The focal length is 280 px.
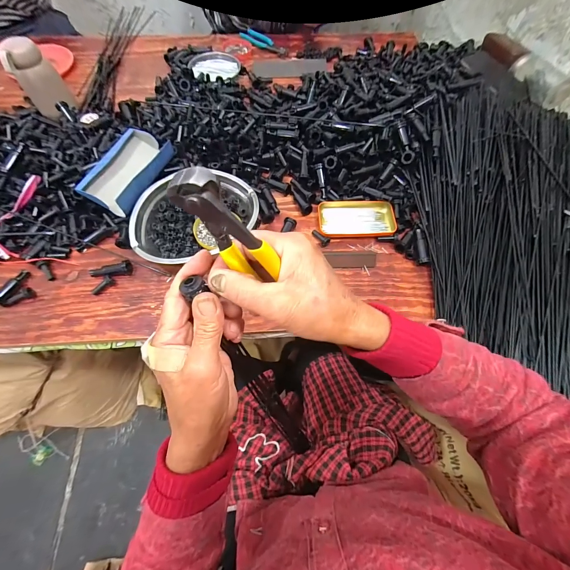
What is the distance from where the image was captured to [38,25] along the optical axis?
111.7 centimetres

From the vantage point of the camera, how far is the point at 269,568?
24.7 cm

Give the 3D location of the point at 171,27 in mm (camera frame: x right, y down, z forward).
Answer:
(-637, -1439, 1586)

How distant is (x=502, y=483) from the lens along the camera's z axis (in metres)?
0.238

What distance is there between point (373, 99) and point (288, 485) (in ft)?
2.564

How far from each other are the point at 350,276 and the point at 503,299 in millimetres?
248

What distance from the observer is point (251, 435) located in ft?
1.738

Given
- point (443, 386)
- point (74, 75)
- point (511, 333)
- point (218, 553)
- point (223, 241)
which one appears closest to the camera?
point (223, 241)

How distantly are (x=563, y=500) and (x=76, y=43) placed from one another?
1334mm

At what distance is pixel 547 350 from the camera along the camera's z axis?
17.49 inches

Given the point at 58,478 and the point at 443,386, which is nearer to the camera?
the point at 443,386

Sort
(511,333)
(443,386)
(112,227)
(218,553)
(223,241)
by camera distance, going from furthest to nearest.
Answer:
(112,227)
(511,333)
(218,553)
(443,386)
(223,241)

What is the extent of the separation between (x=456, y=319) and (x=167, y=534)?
0.458 m

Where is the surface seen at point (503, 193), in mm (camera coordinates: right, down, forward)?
(398, -166, 517)

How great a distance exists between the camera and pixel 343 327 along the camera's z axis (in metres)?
0.210

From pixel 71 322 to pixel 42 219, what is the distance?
217 millimetres

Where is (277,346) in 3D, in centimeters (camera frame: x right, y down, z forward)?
(-3.2, 26.6, 123.0)

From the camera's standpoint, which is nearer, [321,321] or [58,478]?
[321,321]

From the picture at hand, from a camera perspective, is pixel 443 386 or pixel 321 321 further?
pixel 443 386

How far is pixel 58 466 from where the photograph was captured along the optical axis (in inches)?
41.72

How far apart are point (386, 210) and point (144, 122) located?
535 millimetres

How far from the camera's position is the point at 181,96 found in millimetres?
690

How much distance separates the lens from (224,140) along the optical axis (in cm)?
57.0
